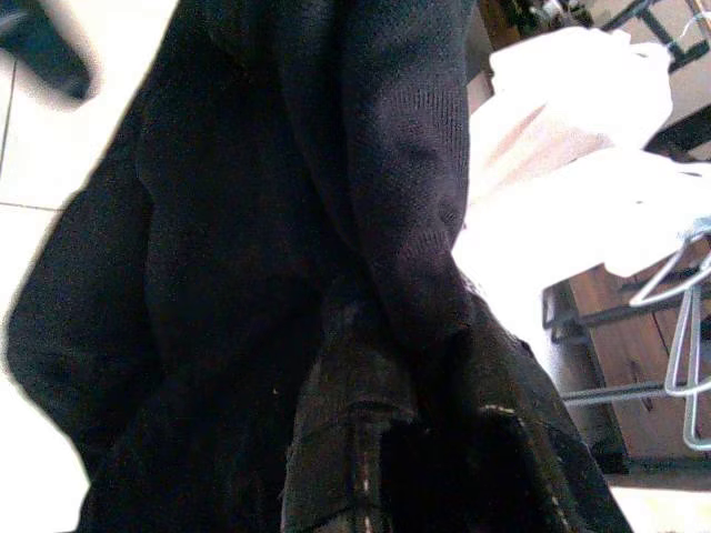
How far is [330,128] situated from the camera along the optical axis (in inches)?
2.86

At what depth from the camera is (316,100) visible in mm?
72

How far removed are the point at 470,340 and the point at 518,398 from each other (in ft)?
0.033

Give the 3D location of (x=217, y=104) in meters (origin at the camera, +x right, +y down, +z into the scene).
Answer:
(-0.035, -0.041, 0.111)

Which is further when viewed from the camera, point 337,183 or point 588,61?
point 588,61

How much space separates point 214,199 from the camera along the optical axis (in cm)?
11.8

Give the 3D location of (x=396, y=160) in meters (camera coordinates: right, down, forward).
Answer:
(0.006, -0.015, 0.066)

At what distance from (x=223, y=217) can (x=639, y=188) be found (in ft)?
2.788

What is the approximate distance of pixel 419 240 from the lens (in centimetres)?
6.5

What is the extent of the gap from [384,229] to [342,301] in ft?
0.046

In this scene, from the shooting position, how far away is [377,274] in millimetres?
66

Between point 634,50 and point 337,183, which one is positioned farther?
point 634,50

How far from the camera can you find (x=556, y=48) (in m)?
0.804

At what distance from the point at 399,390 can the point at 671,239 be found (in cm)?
102.1

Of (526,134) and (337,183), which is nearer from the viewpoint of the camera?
(337,183)

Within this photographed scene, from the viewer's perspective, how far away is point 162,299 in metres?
0.132

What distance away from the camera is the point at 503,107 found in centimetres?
90.7

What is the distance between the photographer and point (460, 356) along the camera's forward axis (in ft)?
0.208

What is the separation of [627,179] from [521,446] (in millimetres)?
843

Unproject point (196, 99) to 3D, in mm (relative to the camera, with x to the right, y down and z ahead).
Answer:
(-41, -43, 113)
